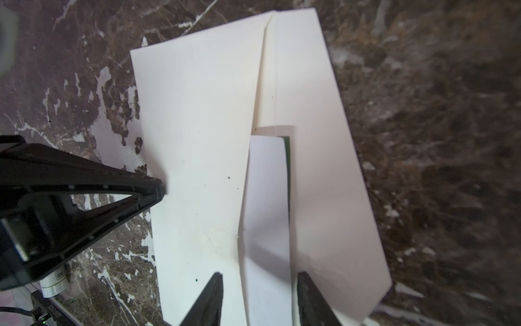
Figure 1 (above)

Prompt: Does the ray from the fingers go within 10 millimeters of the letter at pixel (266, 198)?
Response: no

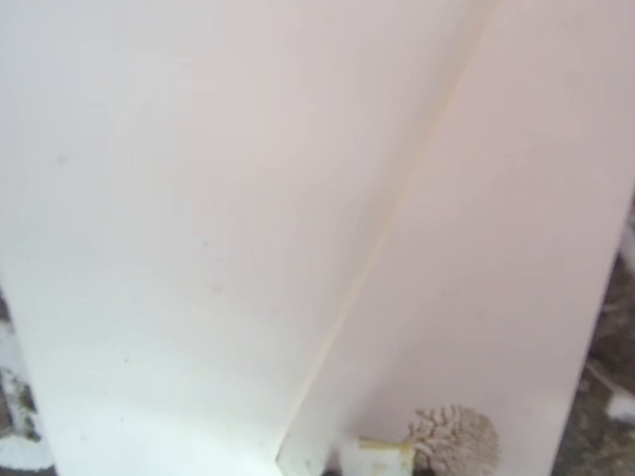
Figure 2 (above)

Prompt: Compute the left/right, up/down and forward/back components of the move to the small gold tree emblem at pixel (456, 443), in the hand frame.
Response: right 18 millimeters, then up 8 millimeters, then back 2 millimeters

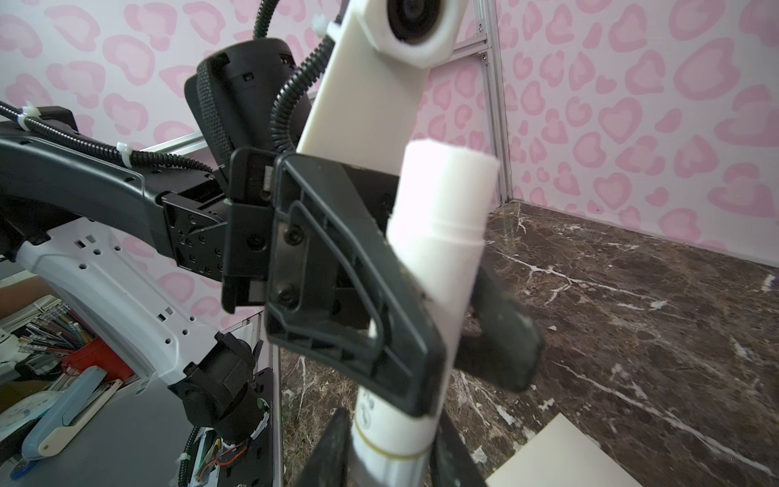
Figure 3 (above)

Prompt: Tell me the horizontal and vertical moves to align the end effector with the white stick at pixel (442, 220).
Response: right 14 millimeters, then up 64 millimeters

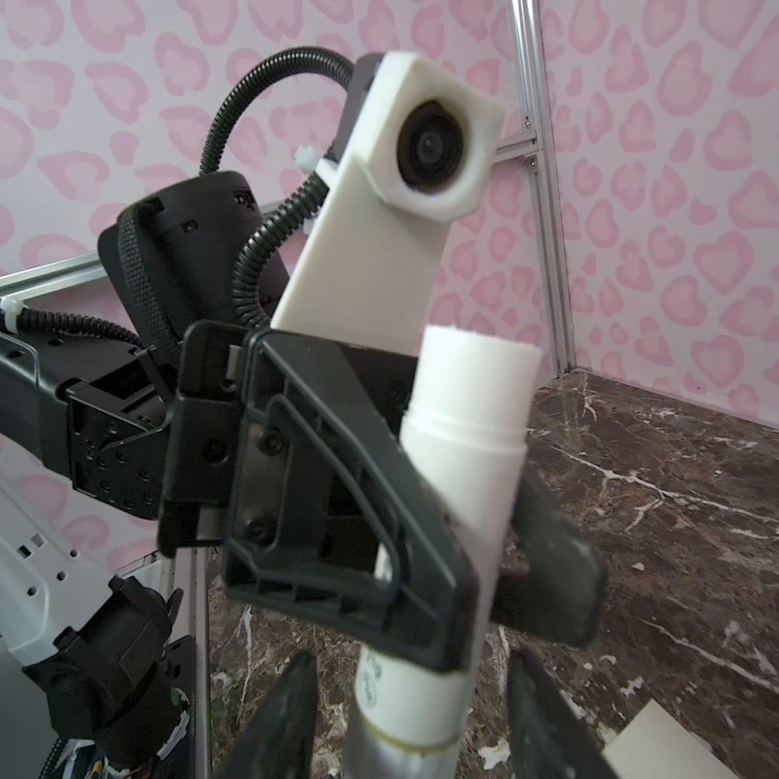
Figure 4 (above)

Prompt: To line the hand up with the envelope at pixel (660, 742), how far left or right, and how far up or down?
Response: right 175 millimeters, then down 250 millimeters

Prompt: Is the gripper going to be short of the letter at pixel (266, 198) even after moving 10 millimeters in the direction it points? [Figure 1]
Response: yes

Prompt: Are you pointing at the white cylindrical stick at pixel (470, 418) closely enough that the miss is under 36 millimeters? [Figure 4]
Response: no

